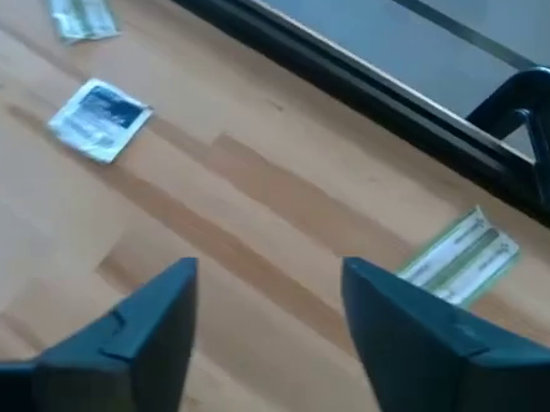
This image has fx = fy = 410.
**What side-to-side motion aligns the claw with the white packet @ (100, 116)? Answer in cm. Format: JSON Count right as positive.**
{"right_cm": -9.8}

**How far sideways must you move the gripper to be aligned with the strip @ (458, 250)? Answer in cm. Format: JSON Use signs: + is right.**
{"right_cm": 12.6}

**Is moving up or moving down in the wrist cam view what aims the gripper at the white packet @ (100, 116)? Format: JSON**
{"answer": "up"}

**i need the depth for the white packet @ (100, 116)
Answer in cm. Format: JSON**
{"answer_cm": 25.6}

